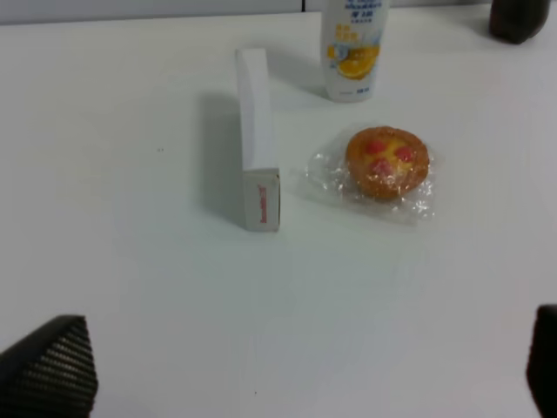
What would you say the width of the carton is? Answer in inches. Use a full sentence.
A gripper closing on the carton needs an opening of about 1 in.
